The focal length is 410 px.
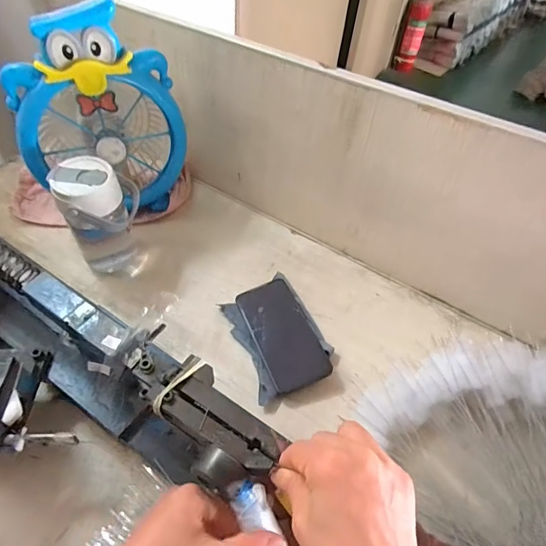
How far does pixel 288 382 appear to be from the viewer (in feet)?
1.66

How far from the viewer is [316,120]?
1.810ft

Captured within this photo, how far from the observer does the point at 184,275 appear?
2.062 feet

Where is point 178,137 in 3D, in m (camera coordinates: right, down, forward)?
(-0.148, -0.212, 0.637)

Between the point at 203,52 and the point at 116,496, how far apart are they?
574 millimetres

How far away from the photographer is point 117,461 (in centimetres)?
45.0

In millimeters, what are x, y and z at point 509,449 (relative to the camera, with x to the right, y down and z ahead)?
(266, 199, 456)

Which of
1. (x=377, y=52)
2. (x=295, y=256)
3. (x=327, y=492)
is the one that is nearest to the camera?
(x=327, y=492)

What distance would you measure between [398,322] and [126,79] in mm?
515

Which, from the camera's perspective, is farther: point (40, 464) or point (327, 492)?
point (40, 464)

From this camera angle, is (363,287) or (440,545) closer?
(440,545)

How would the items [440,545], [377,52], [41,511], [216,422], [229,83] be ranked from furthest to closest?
[377,52]
[229,83]
[41,511]
[440,545]
[216,422]

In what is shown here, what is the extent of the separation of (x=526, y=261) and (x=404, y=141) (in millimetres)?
215

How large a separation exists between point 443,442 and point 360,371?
0.407 feet

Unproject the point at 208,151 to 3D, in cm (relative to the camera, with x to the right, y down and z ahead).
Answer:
(-11.3, -21.1, 70.6)

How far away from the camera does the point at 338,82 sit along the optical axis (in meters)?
0.50

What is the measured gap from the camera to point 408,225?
577mm

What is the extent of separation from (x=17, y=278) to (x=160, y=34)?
0.41 m

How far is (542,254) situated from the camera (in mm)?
491

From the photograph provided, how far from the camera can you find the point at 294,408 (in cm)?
50.0

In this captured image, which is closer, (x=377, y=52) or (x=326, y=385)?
(x=326, y=385)

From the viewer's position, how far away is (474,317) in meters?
0.60

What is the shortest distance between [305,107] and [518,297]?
385 millimetres
